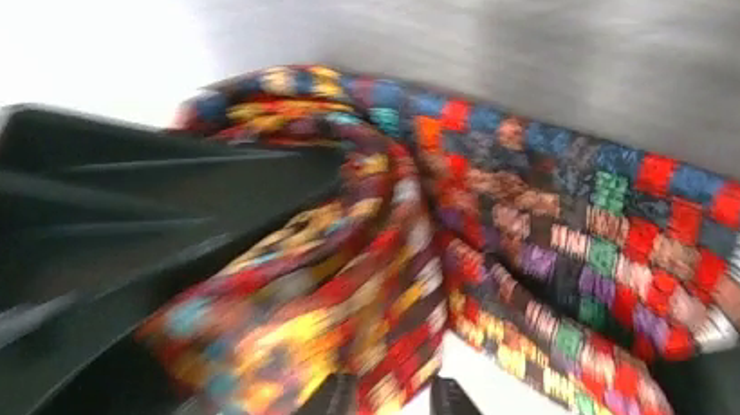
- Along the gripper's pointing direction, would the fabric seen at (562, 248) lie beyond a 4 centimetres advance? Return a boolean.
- false
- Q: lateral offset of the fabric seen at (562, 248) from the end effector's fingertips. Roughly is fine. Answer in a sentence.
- That's 4 centimetres right.
